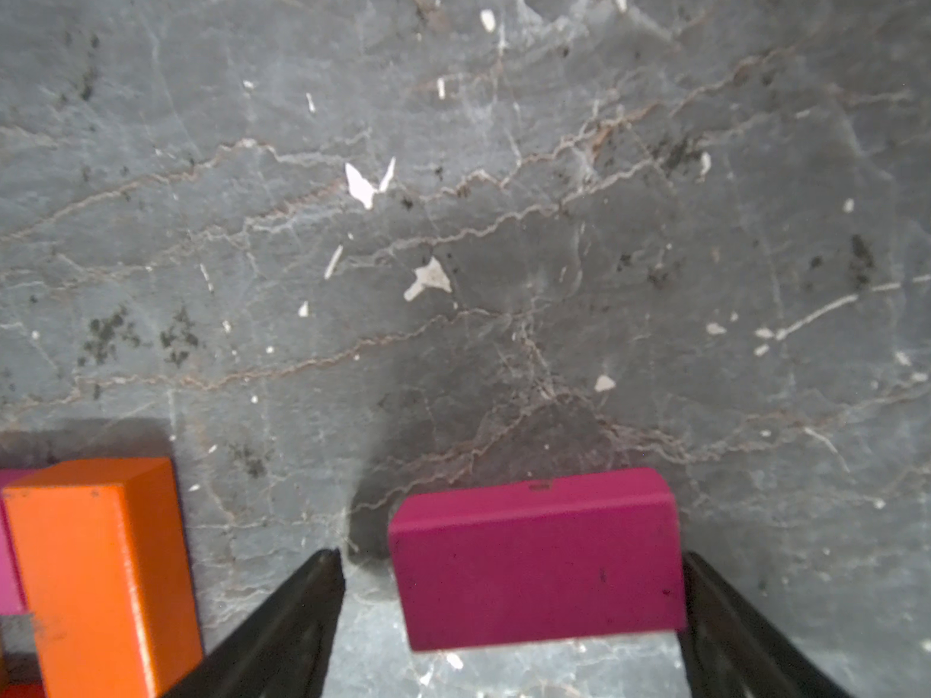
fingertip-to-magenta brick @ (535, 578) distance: 0.7in
